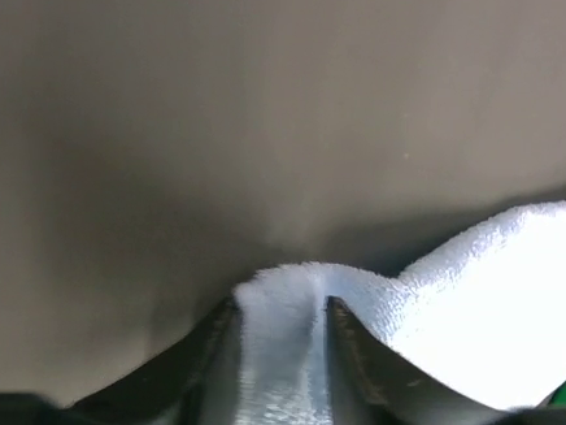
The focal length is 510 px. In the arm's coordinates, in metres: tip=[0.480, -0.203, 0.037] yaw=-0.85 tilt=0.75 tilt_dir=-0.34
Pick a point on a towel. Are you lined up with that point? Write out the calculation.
Towel: pixel (500, 313)
Spot straight below the gripper: (281, 309)
Offset right in the image ≈ 0.115 m
Offset up in the image ≈ -0.052 m
Image right, in the arm's axes = (cos(yaw), sin(yaw)) = (cos(-0.85), sin(-0.85)) = (0.660, -0.751)
Image up, in the arm's axes = (-sin(yaw), cos(yaw)) = (0.751, 0.660)
Move = offset right × image right + offset up × image up = 0.115 × (0.660, -0.751) + (-0.052) × (0.751, 0.660) = (0.037, -0.121) m
Target = tip + move = (0.480, -0.203) + (0.037, -0.121) = (0.517, -0.324) m
Length of the move = √(0.037² + (-0.121)²) = 0.127 m
Lined up (within 0.02 m)? 0.127 ≥ 0.02, so no
